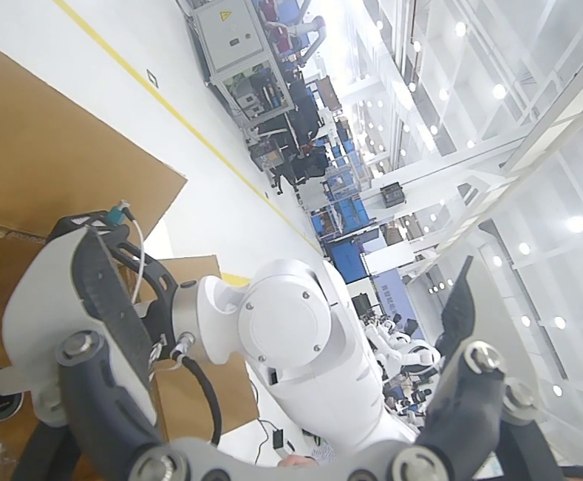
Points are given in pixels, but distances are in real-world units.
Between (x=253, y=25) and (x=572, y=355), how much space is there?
8.624 meters

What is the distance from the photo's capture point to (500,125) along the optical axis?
6.784 meters

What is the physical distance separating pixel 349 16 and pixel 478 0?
2.481 m

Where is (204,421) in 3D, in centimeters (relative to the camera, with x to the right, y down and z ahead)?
(-10.7, 22.2, 43.0)

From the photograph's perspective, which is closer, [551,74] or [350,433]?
[350,433]

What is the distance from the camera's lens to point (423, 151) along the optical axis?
8.134 metres

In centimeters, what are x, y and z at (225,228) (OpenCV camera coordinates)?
(-57.7, -10.5, 311.8)

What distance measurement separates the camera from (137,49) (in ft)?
8.704

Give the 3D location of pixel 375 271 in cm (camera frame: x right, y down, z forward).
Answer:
(187.3, 68.6, 785.4)

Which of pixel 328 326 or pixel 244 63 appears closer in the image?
pixel 328 326

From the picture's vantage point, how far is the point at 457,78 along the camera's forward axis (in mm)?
7145

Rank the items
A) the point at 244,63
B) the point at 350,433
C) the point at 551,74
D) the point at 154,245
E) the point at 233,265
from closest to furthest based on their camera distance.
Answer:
1. the point at 350,433
2. the point at 154,245
3. the point at 233,265
4. the point at 244,63
5. the point at 551,74

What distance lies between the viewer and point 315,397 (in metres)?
0.329

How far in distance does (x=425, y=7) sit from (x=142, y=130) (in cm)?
722.9

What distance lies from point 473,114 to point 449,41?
1513 mm

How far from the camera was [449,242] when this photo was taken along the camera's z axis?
338.24 inches

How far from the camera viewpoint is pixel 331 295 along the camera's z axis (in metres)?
0.307

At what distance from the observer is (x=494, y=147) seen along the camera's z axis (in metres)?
6.548

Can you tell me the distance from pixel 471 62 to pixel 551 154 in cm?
235.3

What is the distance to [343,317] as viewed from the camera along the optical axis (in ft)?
1.037

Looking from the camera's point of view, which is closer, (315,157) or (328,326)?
(328,326)

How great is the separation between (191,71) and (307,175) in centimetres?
307.5

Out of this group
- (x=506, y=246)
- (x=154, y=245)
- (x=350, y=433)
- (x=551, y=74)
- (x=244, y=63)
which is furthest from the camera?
(x=506, y=246)
